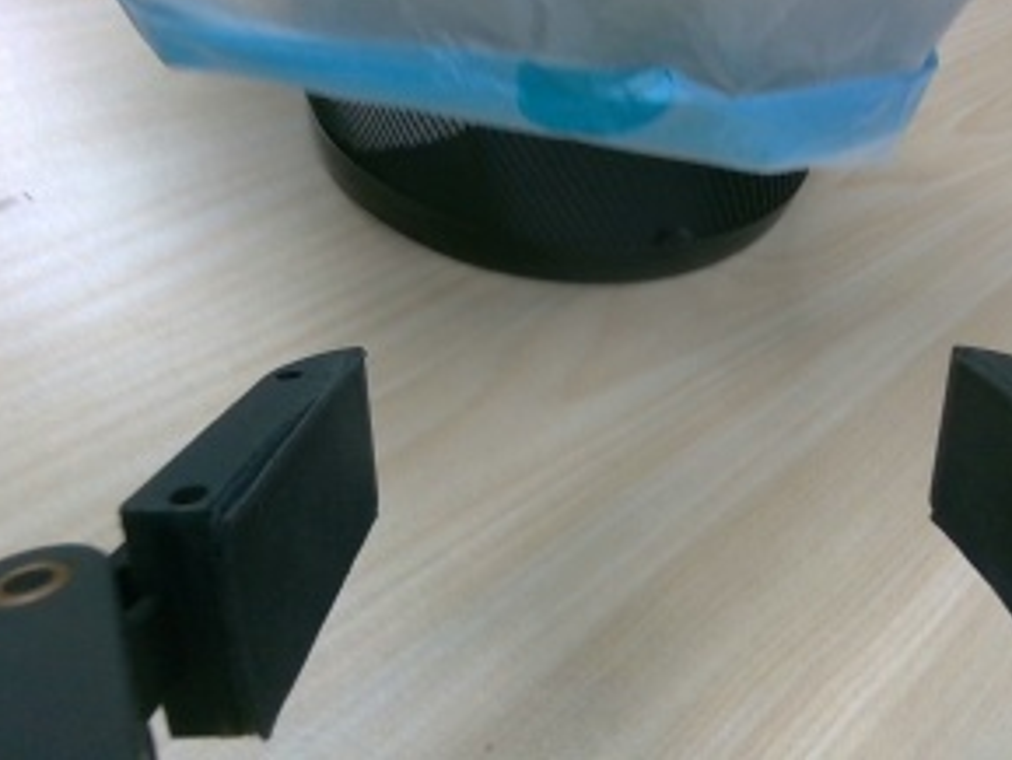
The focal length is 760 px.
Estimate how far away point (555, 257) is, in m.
0.234
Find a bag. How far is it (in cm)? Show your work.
Pixel: (705, 40)
Opposite edges: (155, 45), (933, 45)
Span in pixels = 933 - 155 = 778 px
Real span ≈ 16.7 cm
Depth = focal length · real span / span in pixels = 760 · 16.7 / 778 = 16.3 cm
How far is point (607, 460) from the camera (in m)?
0.202
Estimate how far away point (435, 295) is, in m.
0.229
